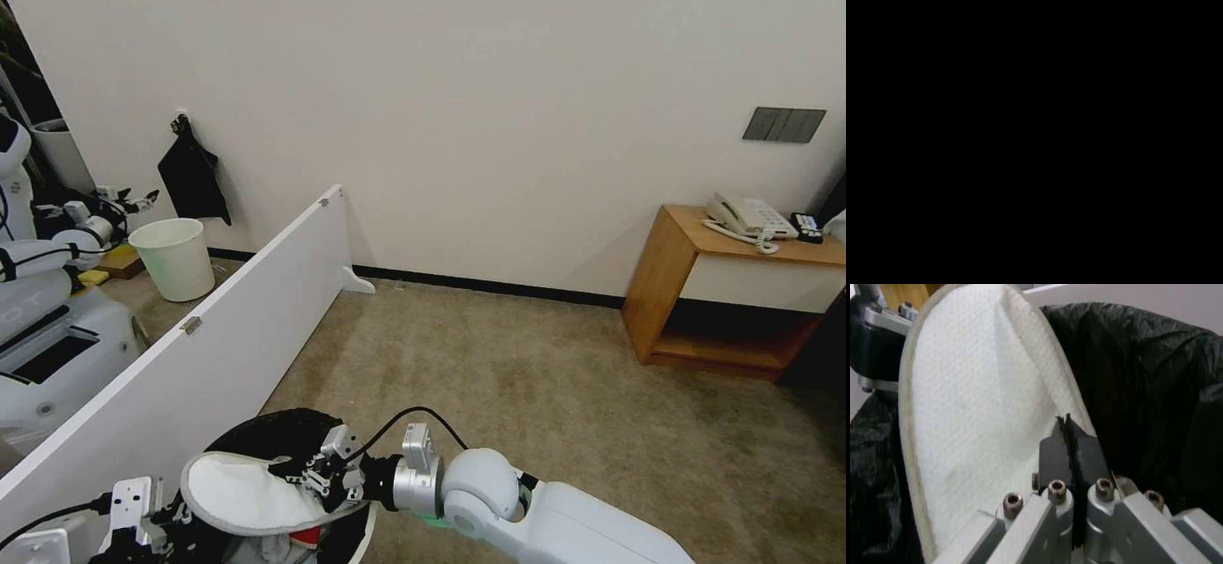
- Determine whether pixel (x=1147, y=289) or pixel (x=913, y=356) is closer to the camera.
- pixel (x=913, y=356)
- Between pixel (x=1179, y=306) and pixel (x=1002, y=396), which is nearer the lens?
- pixel (x=1002, y=396)
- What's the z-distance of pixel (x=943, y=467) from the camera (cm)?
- about 12.7cm
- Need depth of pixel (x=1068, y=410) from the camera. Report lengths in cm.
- about 14.2cm
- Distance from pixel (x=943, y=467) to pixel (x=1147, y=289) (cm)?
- about 40.0cm
